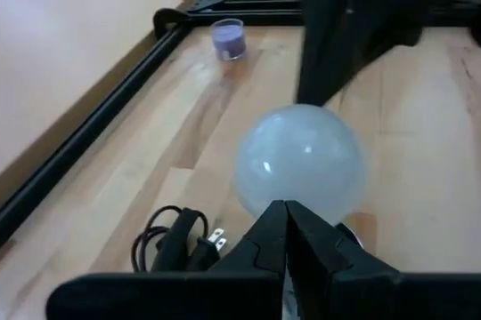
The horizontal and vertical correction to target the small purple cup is 5.7 centimetres to the left and 8.5 centimetres up.
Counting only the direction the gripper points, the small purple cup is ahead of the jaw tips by 36.6 centimetres.
